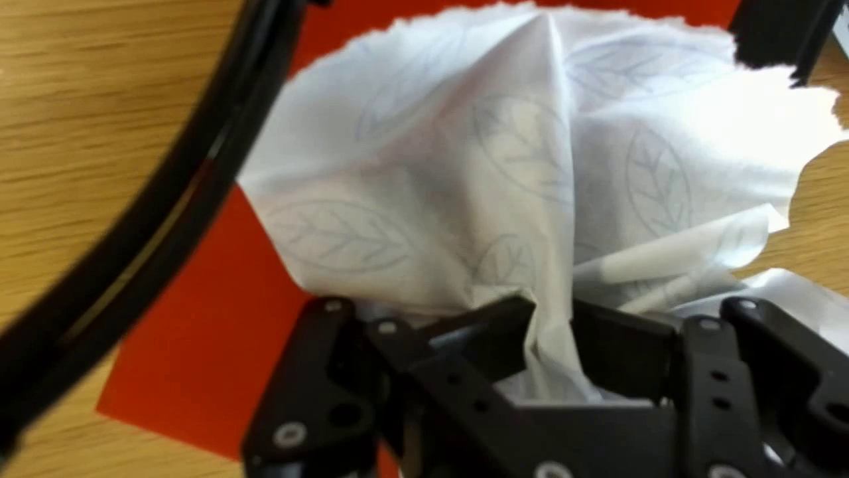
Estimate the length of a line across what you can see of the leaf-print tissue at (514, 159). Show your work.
True size ≈ 13.4 cm
Endpoints: (313, 64), (739, 266)
Size in the image = √((739 - 313)² + (266 - 64)²) = 471 px
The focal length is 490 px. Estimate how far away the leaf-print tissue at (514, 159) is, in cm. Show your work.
Distance from the camera = focal length · true size / size in the image = 490 · 13.4 / 471 = 13.9 cm
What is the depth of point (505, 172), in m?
0.138
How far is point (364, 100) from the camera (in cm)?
14.0
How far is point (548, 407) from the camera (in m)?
0.091
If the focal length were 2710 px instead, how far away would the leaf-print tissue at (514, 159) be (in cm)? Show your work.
Distance from the camera = focal length · true size / size in the image = 2710 · 13.4 / 471 = 77.1 cm
